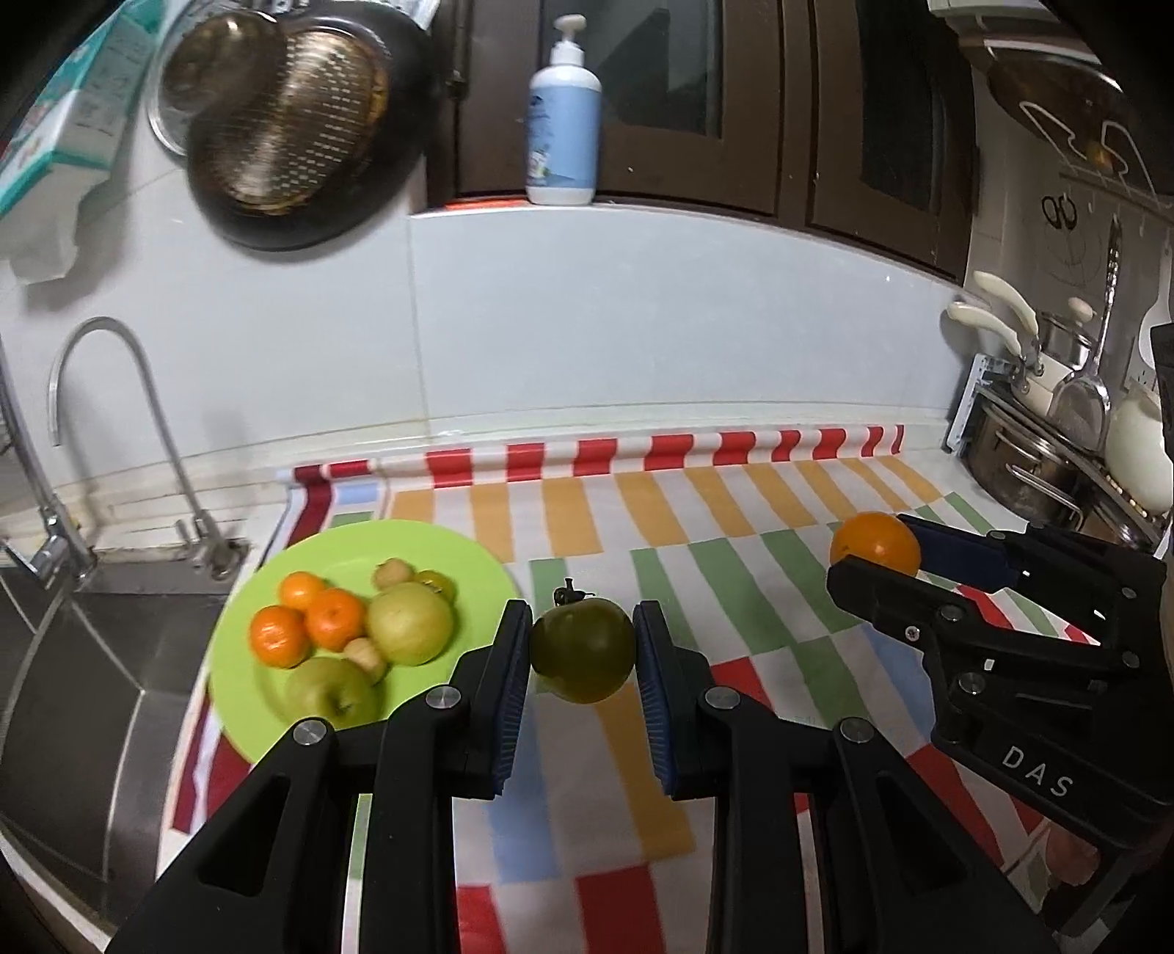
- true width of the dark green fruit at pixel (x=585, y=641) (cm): 3
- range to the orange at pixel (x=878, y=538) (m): 0.13
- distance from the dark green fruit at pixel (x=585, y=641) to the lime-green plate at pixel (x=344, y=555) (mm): 278
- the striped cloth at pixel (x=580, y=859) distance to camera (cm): 16
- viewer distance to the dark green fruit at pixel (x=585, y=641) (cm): 11
